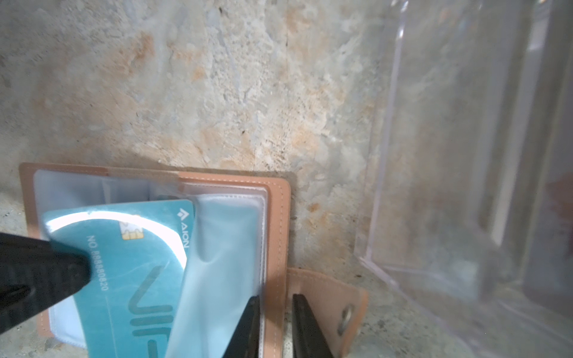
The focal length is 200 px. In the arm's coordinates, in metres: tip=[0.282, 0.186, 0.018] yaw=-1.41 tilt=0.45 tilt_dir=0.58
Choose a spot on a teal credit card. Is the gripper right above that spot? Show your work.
Teal credit card: at (132, 237)
Where the gripper would land: (280, 301)
Offset right in the image ~ -0.067 m
Offset up in the image ~ 0.029 m
Image right, in the arm's axes = (cos(yaw), sin(yaw)) = (cos(-1.41), sin(-1.41)) = (0.160, -0.987)
Image up, in the arm's axes = (-sin(yaw), cos(yaw)) = (0.987, 0.160)
Move = offset right * image right + offset up * image up = -0.067 * (0.160, -0.987) + 0.029 * (0.987, 0.160) = (0.018, 0.071) m
Goal = tip + move = (0.282, 0.186) + (0.018, 0.071) = (0.300, 0.257) m
Length of the move = sqrt(0.018**2 + 0.071**2) = 0.073 m
Lined up (within 0.02 m)? 0.073 >= 0.02, so no
